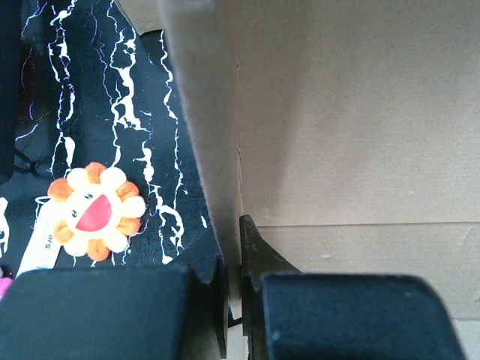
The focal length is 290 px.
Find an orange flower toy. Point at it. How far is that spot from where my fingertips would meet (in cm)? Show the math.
Where the fingertips would meet: pixel (237, 220), depth ≈ 14.9 cm
Orange flower toy: pixel (102, 204), depth ≈ 21.0 cm
Ahead = object depth - fingertip depth = 21.0 - 14.9 = 6.1 cm
Right of the fingertips ≈ -9.8 cm
Down from the fingertips ≈ -0.4 cm
Total distance = sqrt(ahead^2 + right^2 + down^2) = sqrt(6.1^2 + (-9.8)^2 + (-0.4)^2) = 11.6 cm
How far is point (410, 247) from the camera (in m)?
0.196
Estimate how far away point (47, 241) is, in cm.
22.8
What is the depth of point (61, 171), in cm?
24.2
